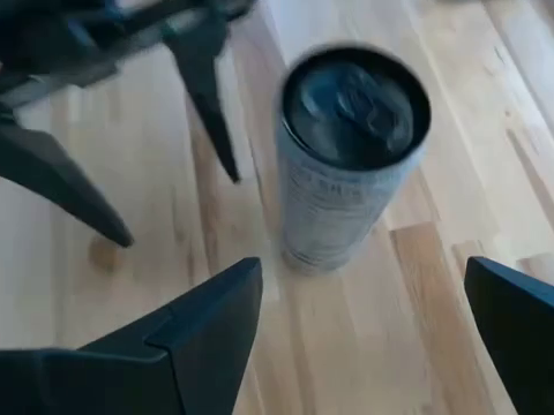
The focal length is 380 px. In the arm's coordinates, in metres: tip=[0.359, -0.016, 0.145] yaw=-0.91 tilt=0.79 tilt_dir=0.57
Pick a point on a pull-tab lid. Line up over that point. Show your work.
Pull-tab lid: pixel (347, 105)
Where the gripper would land: (326, 334)
Offset right in the image ≈ -0.006 m (measured in the arm's xy plane; from this camera angle, the point appears right of the landing spot)
Offset up in the image ≈ 0.061 m
Image right, in the arm's axes = (cos(yaw), sin(yaw)) = (cos(-0.91), sin(-0.91)) = (0.614, -0.790)
Image up, in the arm's axes = (-sin(yaw), cos(yaw)) = (0.790, 0.614)
Move = offset right · image right + offset up · image up = -0.006 · (0.614, -0.790) + 0.061 · (0.790, 0.614) = (0.045, 0.042) m
Target = tip + move = (0.359, -0.016) + (0.045, 0.042) = (0.404, 0.026) m
Distance to move = √(0.045² + 0.042²) = 0.062 m
Lined up before the move (within 0.02 m)? 0.062 ≥ 0.02, so no
